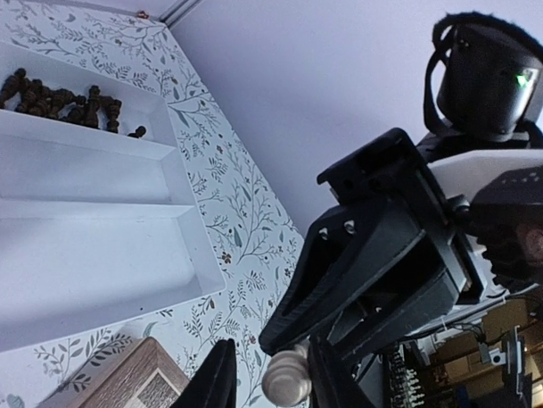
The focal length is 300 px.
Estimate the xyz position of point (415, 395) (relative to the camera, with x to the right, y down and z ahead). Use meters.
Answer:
(0.472, 0.633, 0.794)

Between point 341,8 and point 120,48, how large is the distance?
1.398 feet

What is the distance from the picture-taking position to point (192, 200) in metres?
0.346

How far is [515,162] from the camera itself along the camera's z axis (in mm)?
84

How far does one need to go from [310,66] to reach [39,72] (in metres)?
0.495

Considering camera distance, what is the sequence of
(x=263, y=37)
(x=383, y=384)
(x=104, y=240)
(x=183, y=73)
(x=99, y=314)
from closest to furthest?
(x=99, y=314) → (x=104, y=240) → (x=183, y=73) → (x=263, y=37) → (x=383, y=384)

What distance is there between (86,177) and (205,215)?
178 mm

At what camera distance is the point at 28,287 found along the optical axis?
0.173m

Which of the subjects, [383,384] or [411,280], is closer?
[411,280]

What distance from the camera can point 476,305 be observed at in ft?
2.200

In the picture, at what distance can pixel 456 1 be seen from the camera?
0.444 meters

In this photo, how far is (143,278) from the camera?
275mm

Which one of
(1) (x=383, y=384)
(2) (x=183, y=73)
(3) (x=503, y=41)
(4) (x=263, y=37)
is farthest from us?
(1) (x=383, y=384)

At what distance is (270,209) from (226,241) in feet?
0.605

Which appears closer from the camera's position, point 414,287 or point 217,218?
point 414,287

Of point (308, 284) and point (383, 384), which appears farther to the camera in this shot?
point (383, 384)

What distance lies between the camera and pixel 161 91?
1.462 feet

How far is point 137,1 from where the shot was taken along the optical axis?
1.544 ft

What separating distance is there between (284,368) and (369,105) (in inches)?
23.09

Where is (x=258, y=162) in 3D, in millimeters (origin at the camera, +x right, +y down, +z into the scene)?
(-30, -92, 680)

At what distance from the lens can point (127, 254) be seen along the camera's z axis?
0.271 meters

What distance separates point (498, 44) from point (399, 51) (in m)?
0.492

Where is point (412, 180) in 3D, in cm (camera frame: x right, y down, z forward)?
(6.0, -1.0, 12.1)
